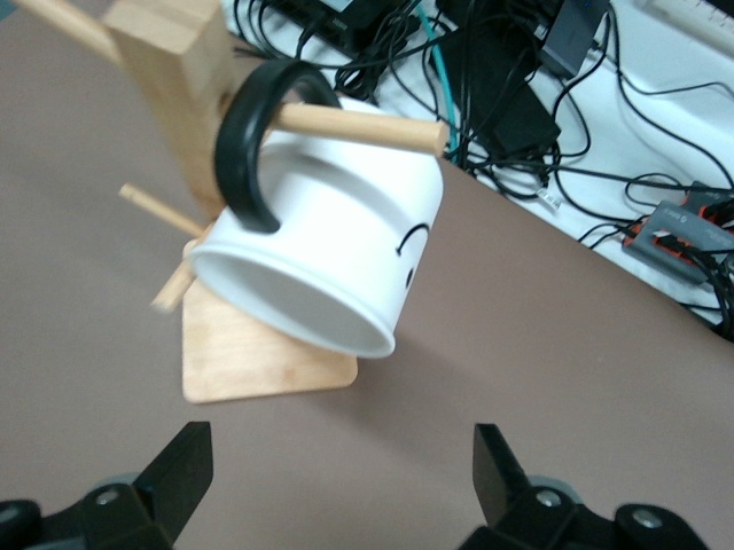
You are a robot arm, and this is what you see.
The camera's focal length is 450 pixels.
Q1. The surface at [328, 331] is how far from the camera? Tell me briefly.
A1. 0.229m.

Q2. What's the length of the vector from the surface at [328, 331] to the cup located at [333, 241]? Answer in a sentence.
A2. My estimate is 0.079m.

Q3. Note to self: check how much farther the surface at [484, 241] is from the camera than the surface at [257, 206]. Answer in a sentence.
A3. The surface at [484, 241] sits 0.351m further back.

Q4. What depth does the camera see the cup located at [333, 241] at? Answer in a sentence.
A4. Its depth is about 0.162m.

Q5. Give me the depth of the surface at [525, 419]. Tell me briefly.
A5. Close to 0.440m.

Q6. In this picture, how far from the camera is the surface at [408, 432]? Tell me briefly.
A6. Looks like 0.423m.

